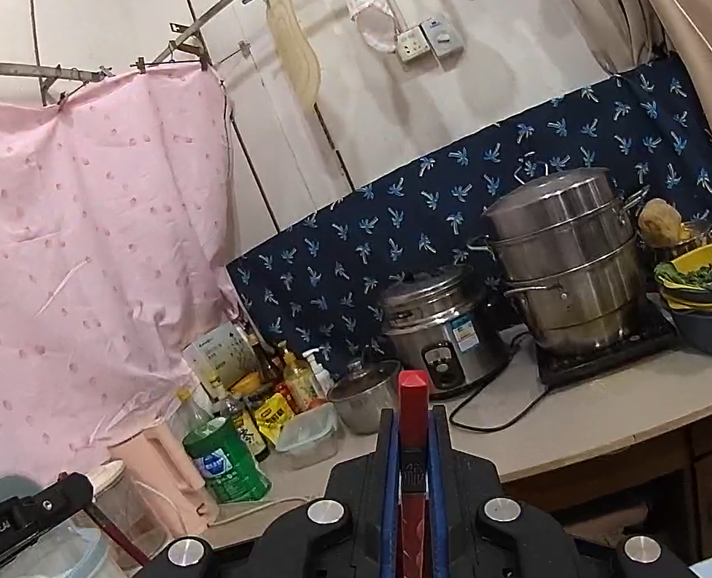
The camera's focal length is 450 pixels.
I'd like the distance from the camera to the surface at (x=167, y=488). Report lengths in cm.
76.1 cm

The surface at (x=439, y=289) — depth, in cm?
95.1 cm

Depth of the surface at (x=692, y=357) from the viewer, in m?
0.635 m

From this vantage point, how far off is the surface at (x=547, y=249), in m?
0.742 m

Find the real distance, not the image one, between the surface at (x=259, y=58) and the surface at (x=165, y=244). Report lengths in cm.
67.3 cm

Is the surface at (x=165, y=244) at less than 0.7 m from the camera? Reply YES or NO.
NO

